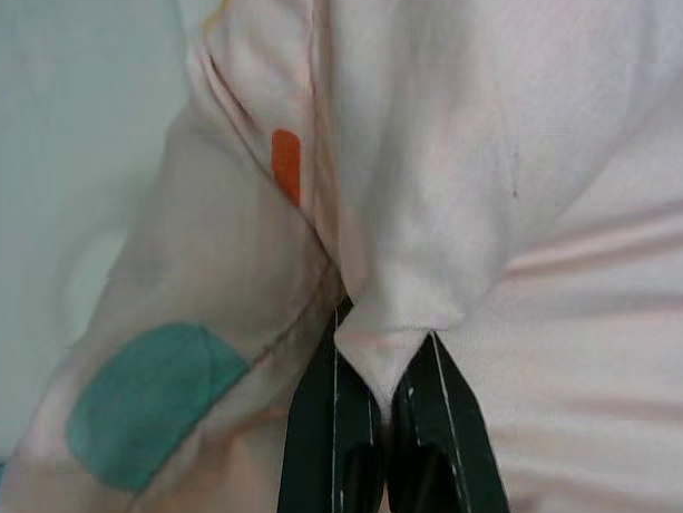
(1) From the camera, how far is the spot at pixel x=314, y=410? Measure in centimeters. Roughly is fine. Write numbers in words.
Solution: seven centimetres
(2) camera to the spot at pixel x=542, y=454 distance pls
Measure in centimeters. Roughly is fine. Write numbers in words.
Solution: ten centimetres
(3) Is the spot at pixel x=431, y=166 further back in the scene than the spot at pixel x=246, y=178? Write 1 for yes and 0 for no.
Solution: 0
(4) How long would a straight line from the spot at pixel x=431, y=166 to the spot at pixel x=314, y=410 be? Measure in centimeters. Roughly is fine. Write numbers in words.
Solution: four centimetres
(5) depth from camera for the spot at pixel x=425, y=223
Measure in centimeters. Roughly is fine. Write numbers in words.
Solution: six centimetres
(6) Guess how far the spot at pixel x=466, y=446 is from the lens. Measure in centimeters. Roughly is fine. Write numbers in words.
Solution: seven centimetres
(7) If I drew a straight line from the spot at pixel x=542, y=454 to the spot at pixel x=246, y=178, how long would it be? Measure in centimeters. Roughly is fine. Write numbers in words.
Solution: nine centimetres
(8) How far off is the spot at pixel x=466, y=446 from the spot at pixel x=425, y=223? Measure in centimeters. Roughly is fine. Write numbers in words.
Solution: four centimetres
